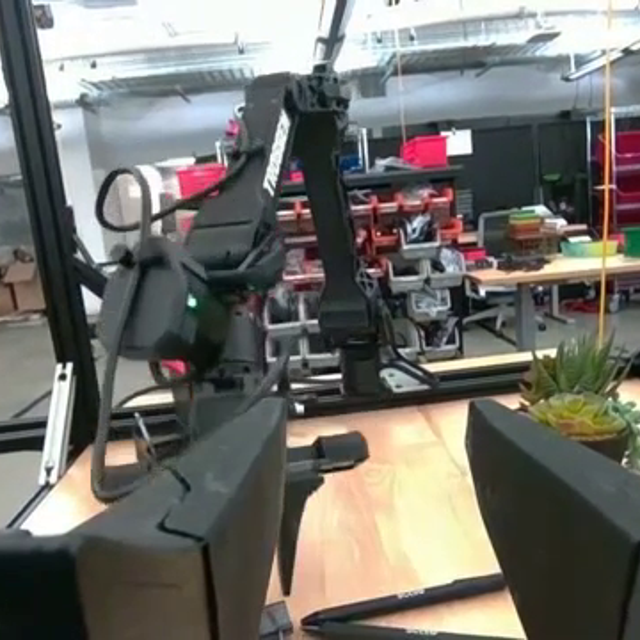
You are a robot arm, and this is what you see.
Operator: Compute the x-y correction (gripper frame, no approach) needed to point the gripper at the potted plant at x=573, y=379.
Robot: 21.0 centimetres to the right, 16.8 centimetres down
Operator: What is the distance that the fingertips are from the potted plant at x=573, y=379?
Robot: 44.9 centimetres
